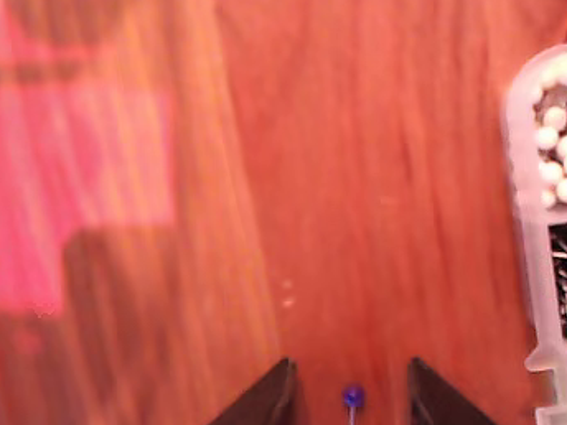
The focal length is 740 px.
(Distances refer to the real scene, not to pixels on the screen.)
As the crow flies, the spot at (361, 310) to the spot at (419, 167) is 2.8 cm.
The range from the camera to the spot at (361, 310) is 13.3 cm.
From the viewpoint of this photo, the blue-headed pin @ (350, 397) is 13.3 cm away.
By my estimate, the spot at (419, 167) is 13.1 cm from the camera.
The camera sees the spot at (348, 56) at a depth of 13.0 cm.
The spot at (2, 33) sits 13.4 cm from the camera.
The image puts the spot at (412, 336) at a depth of 13.3 cm.
